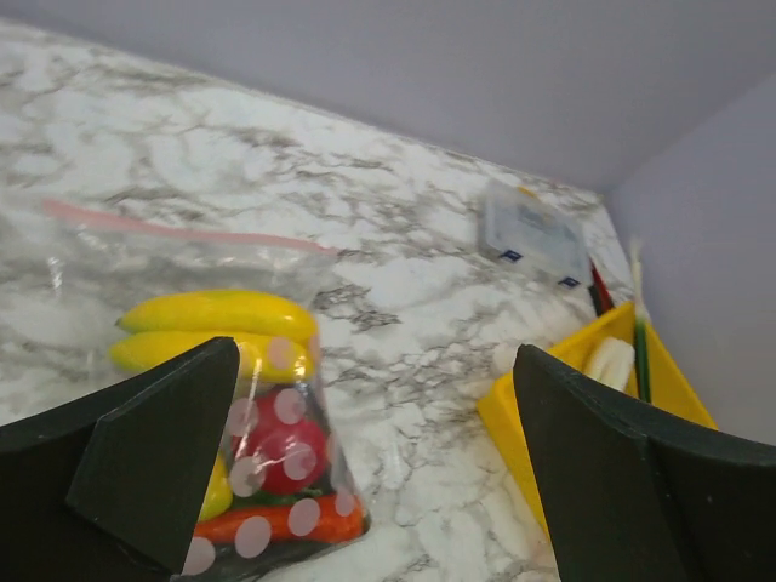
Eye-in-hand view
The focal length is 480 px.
In this picture, the food near <238, 309> is left of the gripper or right? Tell me briefly.
Pretty sure it's left.

How far off is the food near <238, 309> from whoever took this picture in cm? Roughly is fine. Tell me briefly.
I'd estimate 36cm.

Which way to the bag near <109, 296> from the tool tip, left or right? Tell me briefly.
The answer is left.

how far forward must the claw go to be level with the bag
[cm] Roughly is fine. Tell me briefly.
About 20cm, forward only.

